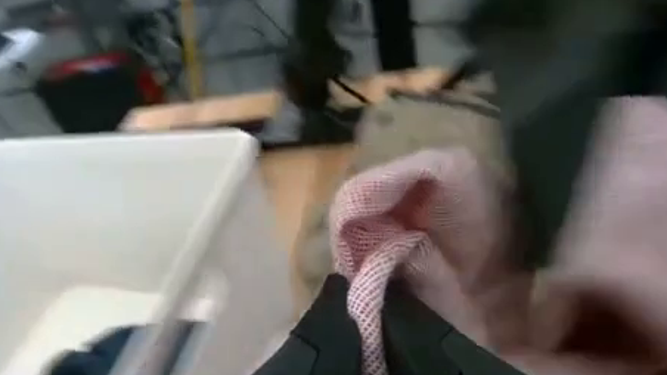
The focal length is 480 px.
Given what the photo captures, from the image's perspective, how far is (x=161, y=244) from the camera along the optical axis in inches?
20.06

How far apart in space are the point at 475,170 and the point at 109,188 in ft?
1.468

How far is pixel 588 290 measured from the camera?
0.105m

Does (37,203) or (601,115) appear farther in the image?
(37,203)

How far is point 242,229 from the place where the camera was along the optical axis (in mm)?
345

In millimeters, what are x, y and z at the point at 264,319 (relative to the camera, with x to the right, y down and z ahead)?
(-59, 113, 400)

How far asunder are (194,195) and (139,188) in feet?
0.190

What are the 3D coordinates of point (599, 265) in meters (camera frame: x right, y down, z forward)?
(0.058, 0.017, 0.104)

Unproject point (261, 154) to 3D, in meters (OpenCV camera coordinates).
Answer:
(-0.110, -0.050, 0.733)

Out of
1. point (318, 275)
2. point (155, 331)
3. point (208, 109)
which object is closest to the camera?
point (155, 331)

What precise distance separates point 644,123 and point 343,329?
85 millimetres

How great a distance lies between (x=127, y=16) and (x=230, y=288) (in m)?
2.619

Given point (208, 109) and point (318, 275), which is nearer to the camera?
point (318, 275)

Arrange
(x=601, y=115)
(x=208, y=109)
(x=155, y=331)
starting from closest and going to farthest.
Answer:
(x=601, y=115) < (x=155, y=331) < (x=208, y=109)

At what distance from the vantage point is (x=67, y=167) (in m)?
0.475

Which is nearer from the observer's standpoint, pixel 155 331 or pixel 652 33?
pixel 652 33

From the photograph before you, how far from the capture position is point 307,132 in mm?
697

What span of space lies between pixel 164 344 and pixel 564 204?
8.81 inches

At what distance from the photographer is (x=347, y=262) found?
0.334 feet

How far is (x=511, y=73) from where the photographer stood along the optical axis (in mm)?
126

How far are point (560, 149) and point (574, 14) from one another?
1.26 inches

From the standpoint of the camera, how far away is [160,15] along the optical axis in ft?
8.375

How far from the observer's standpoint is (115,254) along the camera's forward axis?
534 millimetres
